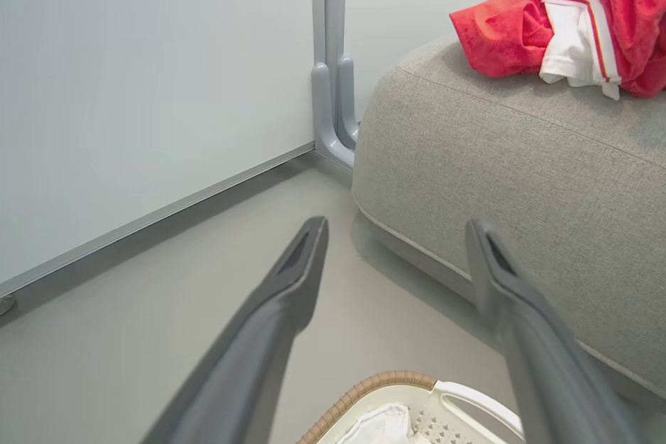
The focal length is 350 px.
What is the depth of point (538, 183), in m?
0.33
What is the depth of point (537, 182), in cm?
33.2
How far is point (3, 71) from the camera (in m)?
0.31
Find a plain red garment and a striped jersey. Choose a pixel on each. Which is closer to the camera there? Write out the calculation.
Plain red garment: at (500, 33), depth ≈ 33.0 cm
Striped jersey: at (640, 30), depth ≈ 28.5 cm
Compare the depths: 28.5 < 33.0
Closer to the camera: striped jersey
